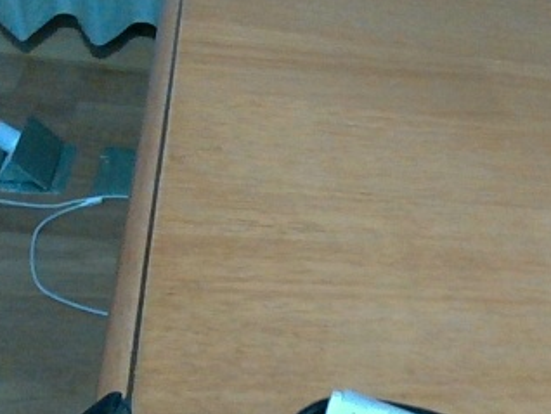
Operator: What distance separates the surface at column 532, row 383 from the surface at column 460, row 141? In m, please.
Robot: 0.131 m or so.
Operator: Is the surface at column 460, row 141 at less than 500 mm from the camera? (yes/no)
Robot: yes
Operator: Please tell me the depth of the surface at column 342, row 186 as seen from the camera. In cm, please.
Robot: Its depth is about 25.7 cm.
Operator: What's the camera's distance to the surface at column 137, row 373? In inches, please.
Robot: It's about 7.1 in away.
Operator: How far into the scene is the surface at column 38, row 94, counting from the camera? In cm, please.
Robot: Its depth is about 125.5 cm.
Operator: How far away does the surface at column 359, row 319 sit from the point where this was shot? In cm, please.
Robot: Around 20.3 cm.
